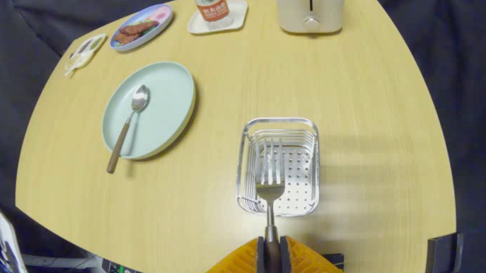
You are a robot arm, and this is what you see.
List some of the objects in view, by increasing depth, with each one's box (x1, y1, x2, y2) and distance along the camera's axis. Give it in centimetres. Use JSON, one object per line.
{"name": "light blue plate", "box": [102, 62, 196, 159], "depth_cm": 36.6}
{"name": "spoon with brown handle", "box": [107, 84, 149, 173], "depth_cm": 37.4}
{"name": "light blue plate", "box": [110, 4, 174, 52], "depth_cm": 48.9}

